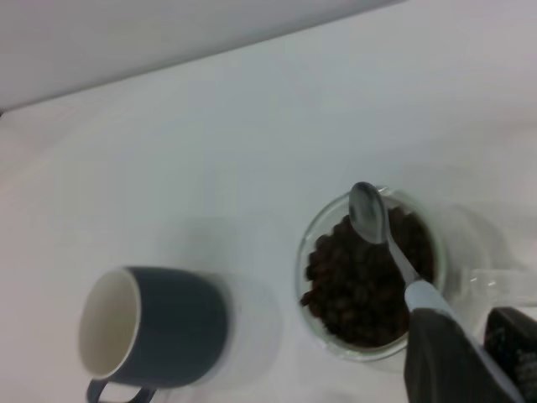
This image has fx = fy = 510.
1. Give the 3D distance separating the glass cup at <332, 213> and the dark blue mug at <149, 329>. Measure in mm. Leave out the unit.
156
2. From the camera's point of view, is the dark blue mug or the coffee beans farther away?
dark blue mug
